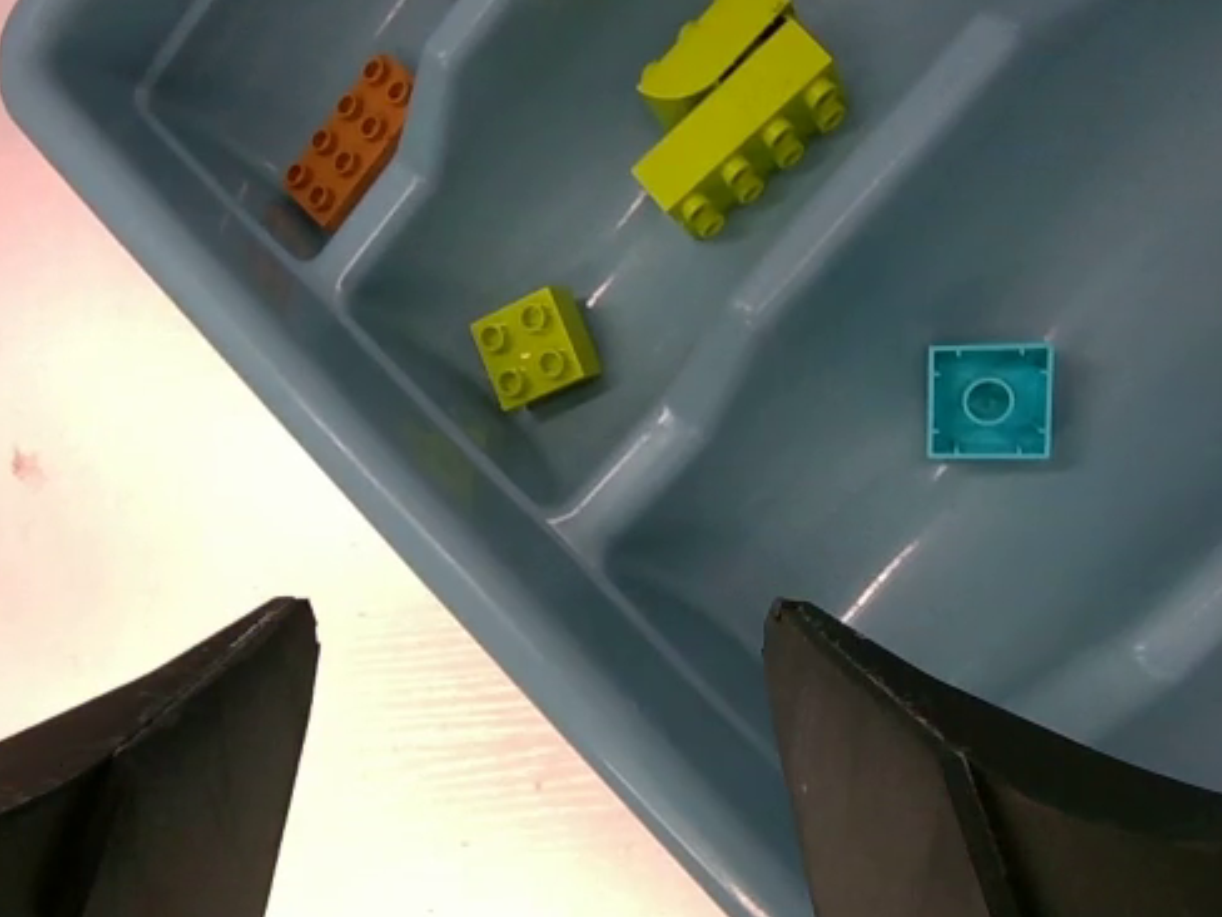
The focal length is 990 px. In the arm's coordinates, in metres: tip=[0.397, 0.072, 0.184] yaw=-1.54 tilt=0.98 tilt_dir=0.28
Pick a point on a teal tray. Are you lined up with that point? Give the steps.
Teal tray: at (569, 612)
Where the gripper would land if lowered vertically: (735, 590)
Offset right in the picture: about -0.031 m
Offset up in the picture: about -0.004 m
Picture right, in the arm's axes = (cos(yaw), sin(yaw)) = (cos(-1.54), sin(-1.54)) = (0.031, -1.000)
Picture up, in the arm's axes = (-sin(yaw), cos(yaw)) = (1.000, 0.031)
Move = offset right * picture right + offset up * picture up = -0.031 * (0.031, -1.000) + (-0.004) * (1.000, 0.031) = (-0.005, 0.031) m
New position = tip + move = (0.397, 0.072) + (-0.005, 0.031) = (0.392, 0.103) m
Length of the move = sqrt((-0.005)^2 + 0.031^2) = 0.031 m
Lined up (within 0.02 m)? 0.031 >= 0.02, so no
